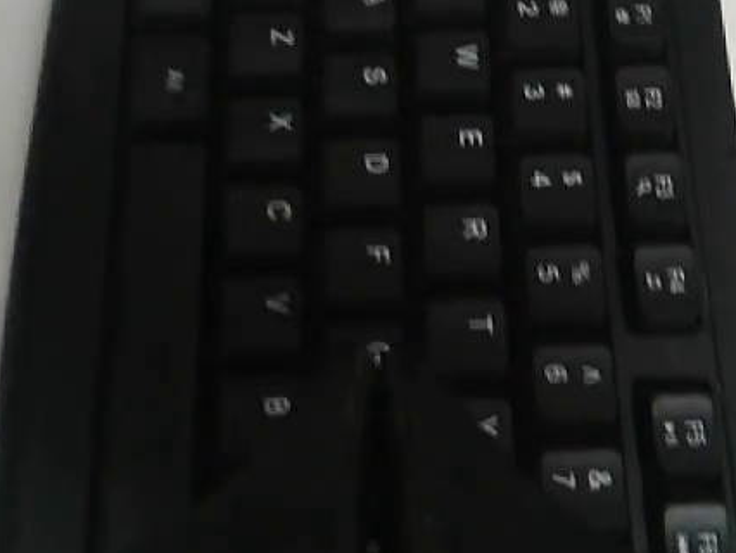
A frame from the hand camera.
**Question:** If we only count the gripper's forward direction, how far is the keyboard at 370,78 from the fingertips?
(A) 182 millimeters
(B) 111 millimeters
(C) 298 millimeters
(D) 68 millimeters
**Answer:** (D)

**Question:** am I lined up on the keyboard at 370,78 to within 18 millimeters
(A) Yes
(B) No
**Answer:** (B)

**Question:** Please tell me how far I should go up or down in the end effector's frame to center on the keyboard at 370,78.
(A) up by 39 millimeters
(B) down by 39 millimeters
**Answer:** (A)

